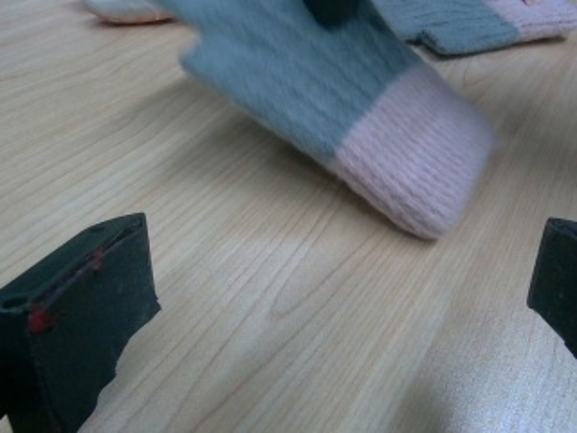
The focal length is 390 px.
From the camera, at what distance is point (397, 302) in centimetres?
13.4

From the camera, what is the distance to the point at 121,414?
11.1cm

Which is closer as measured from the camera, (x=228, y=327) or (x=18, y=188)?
(x=228, y=327)

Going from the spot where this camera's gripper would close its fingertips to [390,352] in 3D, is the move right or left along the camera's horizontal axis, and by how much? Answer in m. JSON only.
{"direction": "right", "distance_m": 0.018}

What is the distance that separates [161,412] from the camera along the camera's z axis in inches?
4.37

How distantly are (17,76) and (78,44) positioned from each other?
0.05 metres

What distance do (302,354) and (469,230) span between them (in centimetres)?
8.6

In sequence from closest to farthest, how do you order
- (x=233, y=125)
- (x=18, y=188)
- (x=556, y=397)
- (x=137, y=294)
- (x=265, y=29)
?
(x=137, y=294)
(x=556, y=397)
(x=265, y=29)
(x=18, y=188)
(x=233, y=125)

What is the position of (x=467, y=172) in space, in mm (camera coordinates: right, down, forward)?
(75, -18, 161)

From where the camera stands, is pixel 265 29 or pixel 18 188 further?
pixel 18 188

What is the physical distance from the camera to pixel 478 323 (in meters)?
0.13

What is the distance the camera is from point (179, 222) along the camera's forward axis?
159 millimetres

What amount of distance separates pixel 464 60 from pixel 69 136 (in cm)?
24.2

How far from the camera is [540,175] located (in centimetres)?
17.8

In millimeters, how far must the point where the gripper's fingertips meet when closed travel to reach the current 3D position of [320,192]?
61

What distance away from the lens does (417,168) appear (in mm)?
152

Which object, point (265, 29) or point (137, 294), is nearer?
point (137, 294)

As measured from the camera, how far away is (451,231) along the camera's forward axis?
6.13 inches

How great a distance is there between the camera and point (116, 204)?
0.17 meters

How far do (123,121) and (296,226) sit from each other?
11.5 centimetres

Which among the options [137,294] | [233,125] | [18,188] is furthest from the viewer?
[233,125]

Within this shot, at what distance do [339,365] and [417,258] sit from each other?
5.2 centimetres

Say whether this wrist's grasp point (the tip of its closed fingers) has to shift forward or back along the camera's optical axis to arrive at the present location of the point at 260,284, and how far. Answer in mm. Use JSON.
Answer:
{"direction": "forward", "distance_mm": 27}

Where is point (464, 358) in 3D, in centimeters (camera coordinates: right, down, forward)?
(5.5, 4.5, 12.0)

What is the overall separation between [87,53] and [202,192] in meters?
0.16

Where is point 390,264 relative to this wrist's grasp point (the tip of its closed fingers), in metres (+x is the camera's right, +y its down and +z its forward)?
(0.024, 0.010, 0.032)

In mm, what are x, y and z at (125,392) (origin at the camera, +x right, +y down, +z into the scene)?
(-47, 51, 115)
